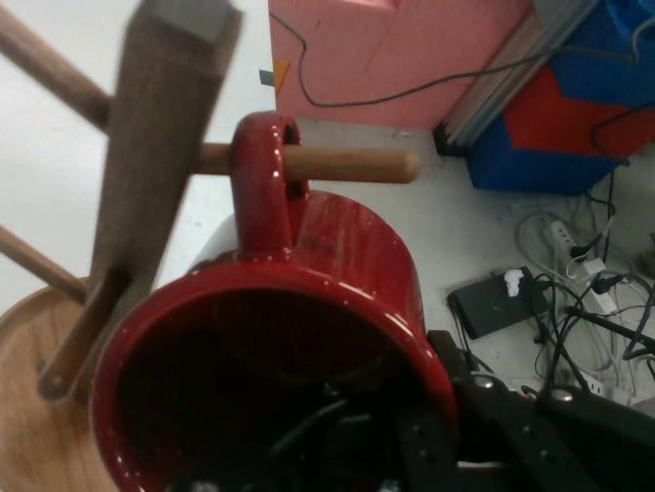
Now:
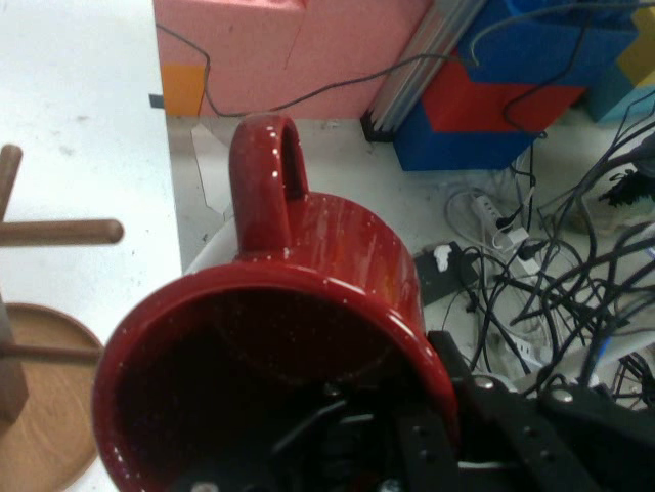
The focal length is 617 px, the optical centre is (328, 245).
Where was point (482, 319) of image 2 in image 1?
[551, 352]
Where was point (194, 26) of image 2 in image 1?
[282, 18]
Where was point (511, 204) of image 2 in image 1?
[585, 233]
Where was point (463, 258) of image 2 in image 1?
[534, 285]
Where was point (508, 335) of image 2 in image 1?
[579, 372]
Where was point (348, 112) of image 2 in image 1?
[422, 122]
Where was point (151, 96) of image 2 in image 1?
[261, 72]
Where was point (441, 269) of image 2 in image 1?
[511, 294]
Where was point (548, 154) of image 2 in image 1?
[629, 183]
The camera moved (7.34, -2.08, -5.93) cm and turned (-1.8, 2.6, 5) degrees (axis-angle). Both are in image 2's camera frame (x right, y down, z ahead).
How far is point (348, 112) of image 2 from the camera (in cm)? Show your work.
Same point in image 1: (422, 122)
Lens distortion: small
Without the rotation = (422, 122) rotated by (1.8, -2.6, -5) degrees = (382, 96)
Disparity in x = 382 - 348 = 34 px
Pixels from centre = 382 - 328 = 54 px
Depth = (focal length * move right - pixels from centre * move ahead) / disparity = (617 * 7.34 - 54 * (-5.93)) / 34 = (4528.78 - (-320.22)) / 34 = 4849 / 34 = 142.6 cm
